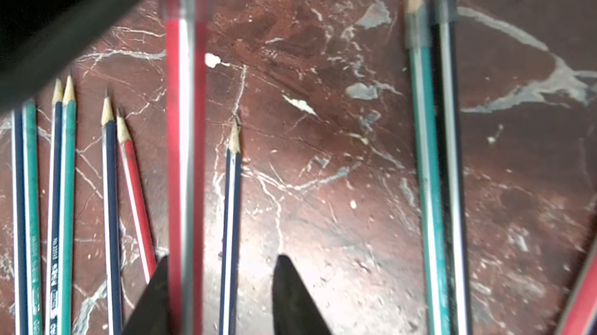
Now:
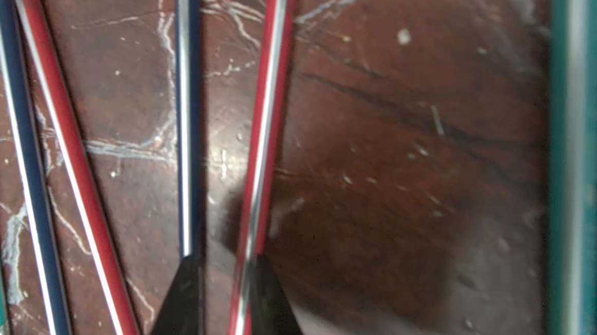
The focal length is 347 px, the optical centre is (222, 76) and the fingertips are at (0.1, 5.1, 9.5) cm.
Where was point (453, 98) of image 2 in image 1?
[379, 241]
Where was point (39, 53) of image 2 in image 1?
[131, 188]
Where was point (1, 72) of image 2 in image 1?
[98, 195]
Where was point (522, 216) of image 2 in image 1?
[416, 310]
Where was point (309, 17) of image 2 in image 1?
[303, 187]
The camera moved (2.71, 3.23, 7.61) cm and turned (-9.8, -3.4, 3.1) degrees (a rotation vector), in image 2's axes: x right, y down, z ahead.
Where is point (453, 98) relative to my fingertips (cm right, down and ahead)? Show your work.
Same point in image 1: (379, 241)
Lens distortion: small, but non-square pixels can throw off triangulation
Depth ≈ 8.1 cm
Right of the camera = (x - centre x) * depth / focal length = (453 - 222) * 8.1 / 347 = 5.4 cm
Down from the camera = (y - centre y) * depth / focal length = (98 - 76) * 8.1 / 347 = 0.5 cm
From the fingertips = (right, down, depth) - fingertips = (5.4, 0.5, 8.1) - (0.1, 5.1, 9.5) = (5.3, -4.6, -1.4) cm
Between the fingers? no
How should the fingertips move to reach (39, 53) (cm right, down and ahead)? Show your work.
Same point in image 1: (131, 188)
Lens distortion: small
With the camera's turn undone = (131, 188) rotated by (9.8, 3.4, -3.1) degrees = (160, 128)
Disparity in x = 160 - 39 = 121 px
Pixels from centre = 160 - 222 = -62 px
Depth = (focal length * move right - pixels from centre * move ahead) / disparity = (347 * 2.71 - (-62) * 7.61) / 121 = (940.37 - (-471.82)) / 121 = 1412.19 / 121 = 11.7 cm
Right of the camera = (x - centre x) * depth / focal length = (39 - 222) * 11.7 / 347 = -6.2 cm
Down from the camera = (y - centre y) * depth / focal length = (53 - 76) * 11.7 / 347 = -0.8 cm
From the fingertips = (right, down, depth) - fingertips = (-6.2, -0.8, 11.7) - (0.1, 5.1, 9.5) = (-6.3, -5.9, 2.2) cm
Between the fingers? no
